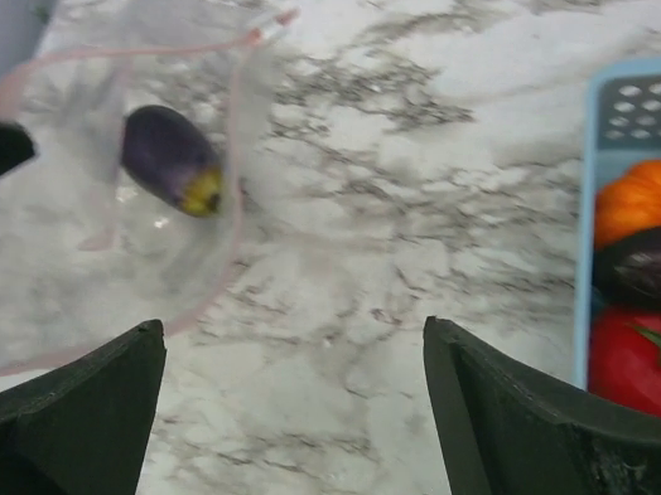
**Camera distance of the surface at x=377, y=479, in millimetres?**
approximately 343 mm

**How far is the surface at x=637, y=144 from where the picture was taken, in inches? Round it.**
approximately 13 in

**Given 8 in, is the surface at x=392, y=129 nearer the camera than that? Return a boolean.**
false

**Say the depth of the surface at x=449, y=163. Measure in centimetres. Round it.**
approximately 39 cm

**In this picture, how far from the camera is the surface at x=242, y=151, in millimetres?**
approximately 464 mm

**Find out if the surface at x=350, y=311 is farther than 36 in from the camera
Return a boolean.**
false

